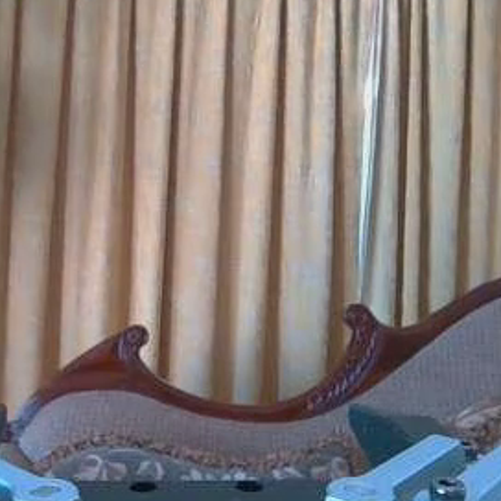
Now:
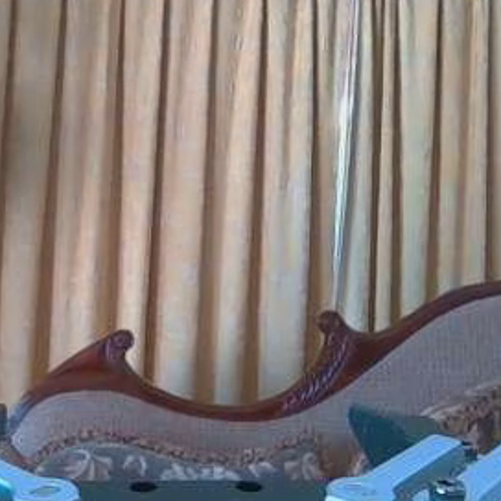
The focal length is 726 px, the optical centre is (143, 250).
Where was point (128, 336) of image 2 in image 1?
[141, 332]
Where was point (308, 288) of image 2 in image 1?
[331, 280]
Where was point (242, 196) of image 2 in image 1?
[261, 183]
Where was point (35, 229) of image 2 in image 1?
[44, 219]
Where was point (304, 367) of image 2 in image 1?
[329, 365]
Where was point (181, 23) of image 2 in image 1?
[196, 0]
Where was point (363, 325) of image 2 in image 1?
[391, 319]
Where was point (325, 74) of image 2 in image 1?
[348, 53]
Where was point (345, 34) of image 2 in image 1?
[369, 10]
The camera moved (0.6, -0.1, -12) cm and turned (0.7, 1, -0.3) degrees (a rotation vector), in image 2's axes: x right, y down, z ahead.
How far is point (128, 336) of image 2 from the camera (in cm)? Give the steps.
Match in image 1: (141, 332)
Lens distortion: small
Without the rotation = (141, 332) rotated by (-0.7, -1, 0.3) degrees = (128, 341)
Parallax in y = 341 - 336 = 5 px, too small to triangulate
Depth by eye ~ 193.5 cm
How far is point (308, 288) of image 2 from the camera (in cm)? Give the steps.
Match in image 1: (331, 280)
Lens distortion: small
Without the rotation = (331, 280) rotated by (-0.7, -1, 0.3) degrees = (317, 290)
Parallax in x = 317 - 308 = 9 px, too small to triangulate
Depth by eye ~ 243.7 cm
